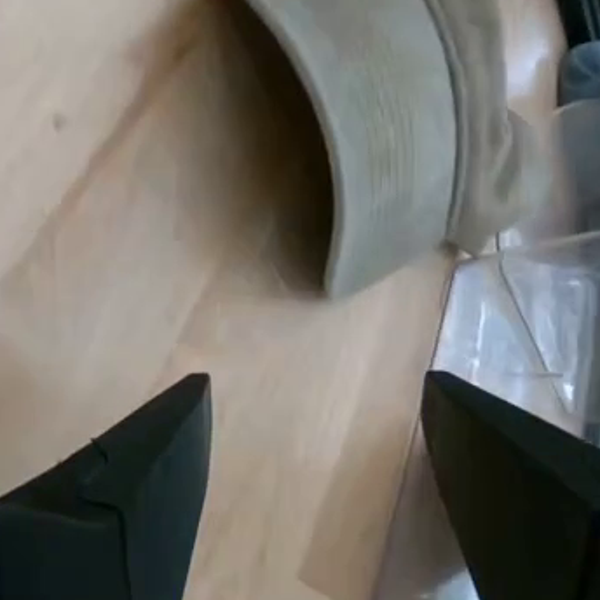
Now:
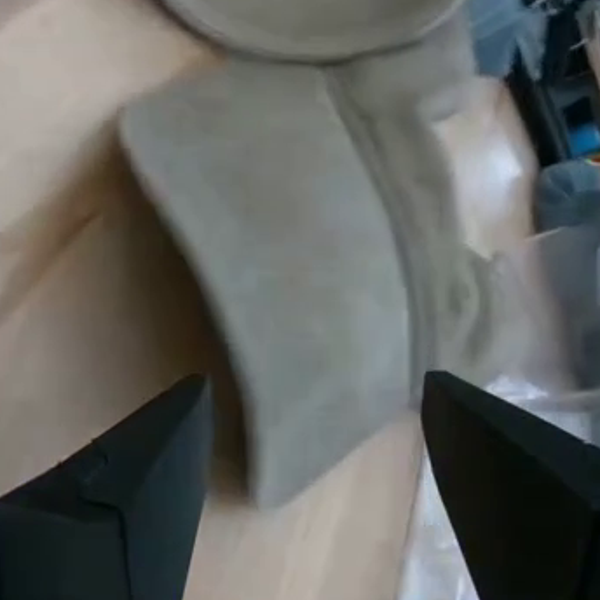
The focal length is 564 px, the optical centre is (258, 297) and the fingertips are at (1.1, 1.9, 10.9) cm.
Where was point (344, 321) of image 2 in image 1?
[407, 134]
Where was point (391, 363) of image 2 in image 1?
[439, 180]
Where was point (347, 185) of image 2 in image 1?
[410, 12]
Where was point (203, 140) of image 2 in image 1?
out of view
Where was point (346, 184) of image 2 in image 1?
[408, 10]
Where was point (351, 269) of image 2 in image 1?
[414, 90]
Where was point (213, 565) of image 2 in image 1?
[285, 349]
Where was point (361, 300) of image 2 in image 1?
[422, 117]
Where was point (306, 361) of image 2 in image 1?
[378, 161]
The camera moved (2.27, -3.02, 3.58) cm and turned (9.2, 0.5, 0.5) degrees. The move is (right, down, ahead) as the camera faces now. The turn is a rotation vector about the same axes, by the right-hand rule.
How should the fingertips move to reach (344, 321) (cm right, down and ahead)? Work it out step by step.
In image 1: (407, 134)
Lens distortion: small
With the camera's turn undone = (407, 134) rotated by (-9.2, -0.5, -0.5) degrees = (396, 228)
Disparity in y = 228 − 321 = -93 px
Pixels from centre = 228 − 297 = -69 px
Depth = (focal length × move down − pixels from centre × move ahead) / disparity = (564 × (-3.02) − (-69) × 3.58) / (-93) = (-1703.28 − (-247.02)) / (-93) = -1456.26 / (-93) = 15.7 cm
Right of the camera = (x − centre x) × depth / focal length = (344 − 258) × 15.7 / 564 = 2.4 cm
Down from the camera = (y − centre y) × depth / focal length = (321 − 297) × 15.7 / 564 = 0.7 cm
Offset = (right, down, depth) − fingertips = (2.4, 0.7, 15.7) − (1.1, 1.9, 10.9) = (1.3, -1.2, 4.8) cm
Would closing now pinch that exact spot? no
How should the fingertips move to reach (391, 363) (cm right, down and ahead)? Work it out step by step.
In image 1: (439, 180)
Lens distortion: small
With the camera's turn undone = (439, 180) rotated by (-9.2, -0.5, -0.5) degrees = (429, 271)
Disparity in y = 271 − 363 = -92 px
Pixels from centre = 271 − 297 = -26 px
Depth = (focal length × move down − pixels from centre × move ahead) / disparity = (564 × (-3.02) − (-26) × 3.58) / (-92) = (-1703.28 − (-93.08)) / (-92) = -1610.2 / (-92) = 17.5 cm
Right of the camera = (x − centre x) × depth / focal length = (391 − 258) × 17.5 / 564 = 4.1 cm
Down from the camera = (y − centre y) × depth / focal length = (363 − 297) × 17.5 / 564 = 2.0 cm
Offset = (right, down, depth) − fingertips = (4.1, 2.0, 17.5) − (1.1, 1.9, 10.9) = (3.0, 0.1, 6.6) cm
Would closing now pinch that exact spot? no
